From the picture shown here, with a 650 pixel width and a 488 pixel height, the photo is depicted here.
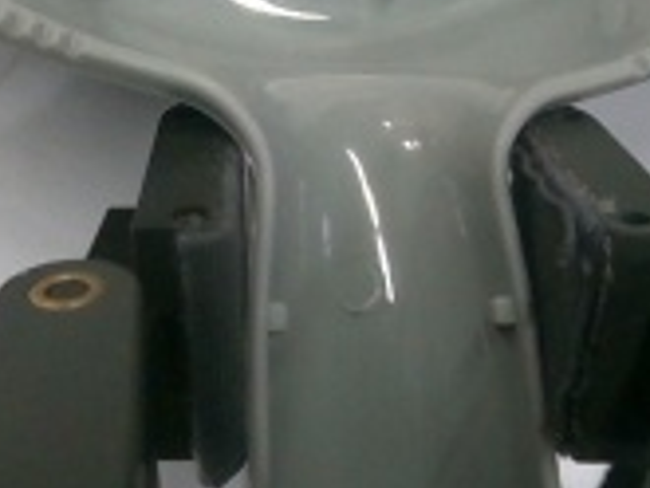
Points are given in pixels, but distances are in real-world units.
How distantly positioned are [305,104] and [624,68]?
36 mm

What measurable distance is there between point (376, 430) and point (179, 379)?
1.9cm

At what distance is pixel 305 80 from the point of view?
0.102 metres

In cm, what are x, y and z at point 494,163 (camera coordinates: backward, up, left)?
(-9.1, 0.9, -1.8)

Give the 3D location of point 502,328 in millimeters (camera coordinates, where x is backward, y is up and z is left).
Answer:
(-86, -8, -18)

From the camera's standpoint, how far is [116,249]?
8.7 centimetres

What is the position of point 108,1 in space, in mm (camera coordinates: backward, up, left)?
(-105, 30, 27)

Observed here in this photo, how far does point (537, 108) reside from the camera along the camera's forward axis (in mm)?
95

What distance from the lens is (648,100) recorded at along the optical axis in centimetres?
14.2

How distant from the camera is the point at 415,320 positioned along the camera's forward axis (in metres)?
0.086

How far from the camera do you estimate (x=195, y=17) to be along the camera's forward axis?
0.354 ft

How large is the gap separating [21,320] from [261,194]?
2.9cm

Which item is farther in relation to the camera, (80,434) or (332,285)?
(332,285)

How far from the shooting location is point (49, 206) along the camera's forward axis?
116mm

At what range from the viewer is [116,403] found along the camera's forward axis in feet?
0.201

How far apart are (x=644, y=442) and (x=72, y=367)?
5.4 cm

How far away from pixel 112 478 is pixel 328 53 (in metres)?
0.069

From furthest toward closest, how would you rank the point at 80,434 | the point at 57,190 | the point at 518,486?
the point at 57,190 > the point at 518,486 > the point at 80,434

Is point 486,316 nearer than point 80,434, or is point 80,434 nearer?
point 80,434

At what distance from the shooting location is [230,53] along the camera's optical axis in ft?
0.349

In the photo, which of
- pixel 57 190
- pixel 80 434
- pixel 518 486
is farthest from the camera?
pixel 57 190

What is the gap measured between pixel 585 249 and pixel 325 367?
2.7 cm
